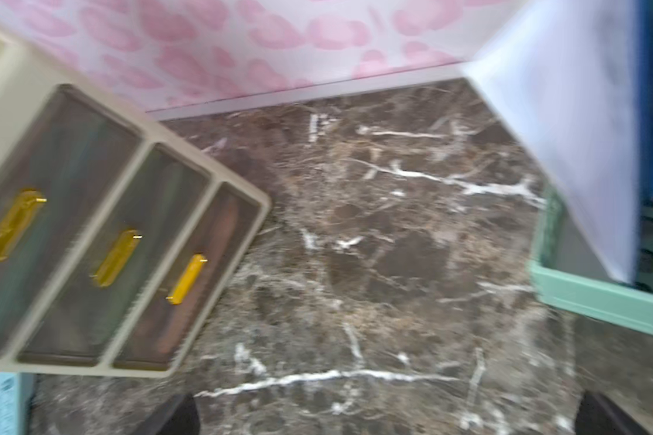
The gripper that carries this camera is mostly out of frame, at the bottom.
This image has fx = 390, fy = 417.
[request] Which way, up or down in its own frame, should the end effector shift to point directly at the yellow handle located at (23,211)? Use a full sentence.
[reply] In the tool frame, the vertical direction toward the yellow handle located at (23,211) is down.
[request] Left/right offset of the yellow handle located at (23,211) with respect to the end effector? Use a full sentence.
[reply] Centering the tool tip on the yellow handle located at (23,211) calls for a sideways translation of 23.3 centimeters to the left.
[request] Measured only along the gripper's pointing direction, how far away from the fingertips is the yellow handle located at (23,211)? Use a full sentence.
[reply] Only counting the approach direction, the yellow handle located at (23,211) is forward of the fingertip plane by 15.6 centimeters.
